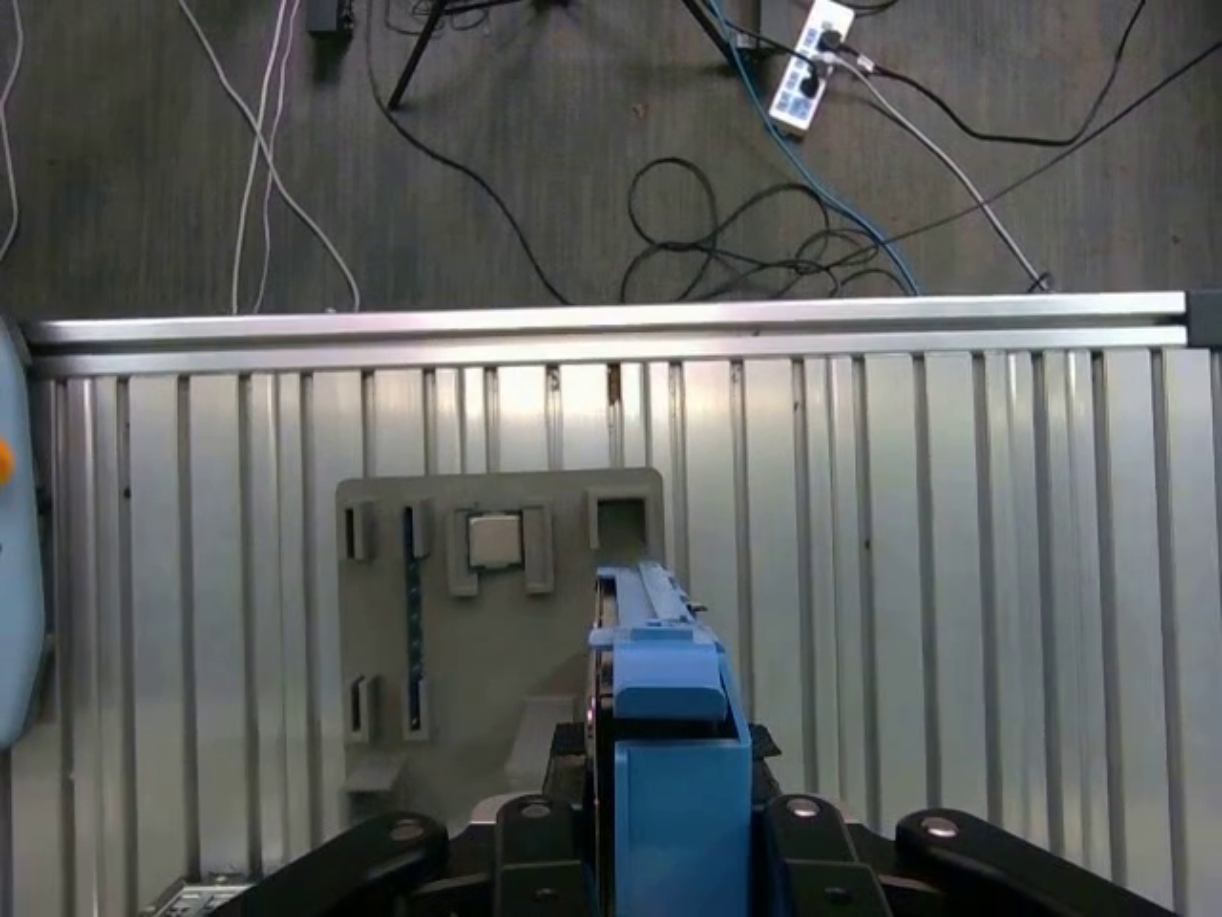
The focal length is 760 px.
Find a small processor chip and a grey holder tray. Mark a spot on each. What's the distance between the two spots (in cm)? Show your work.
Small processor chip: at (497, 541), depth ≈ 47.2 cm
Grey holder tray: at (382, 574), depth ≈ 47.9 cm
Offset across the image ≈ 7.7 cm
Depth offset = 47.9 - 47.2 = 0.7 cm
Total distance = √(offset across the image² + depth offset²) = √(7.7² + 0.7²) = 7.7 cm
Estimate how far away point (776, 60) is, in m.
1.34
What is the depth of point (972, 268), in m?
1.36
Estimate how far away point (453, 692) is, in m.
0.48
